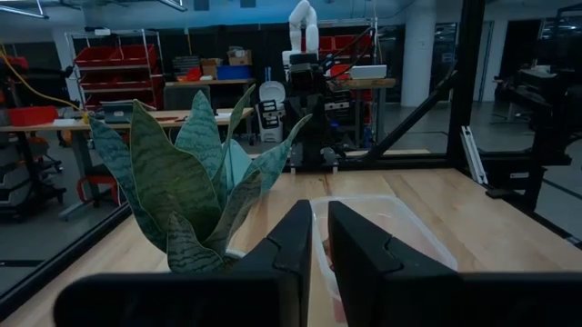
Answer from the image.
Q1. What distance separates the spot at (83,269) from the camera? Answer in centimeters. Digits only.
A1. 40.4

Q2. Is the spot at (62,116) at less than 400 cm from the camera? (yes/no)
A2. Yes.

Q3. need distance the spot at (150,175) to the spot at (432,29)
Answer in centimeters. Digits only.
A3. 512.9

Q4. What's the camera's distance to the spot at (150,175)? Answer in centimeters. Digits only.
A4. 16.2

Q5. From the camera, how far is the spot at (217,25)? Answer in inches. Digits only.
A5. 151.9

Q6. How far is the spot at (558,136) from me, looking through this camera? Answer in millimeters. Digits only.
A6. 736

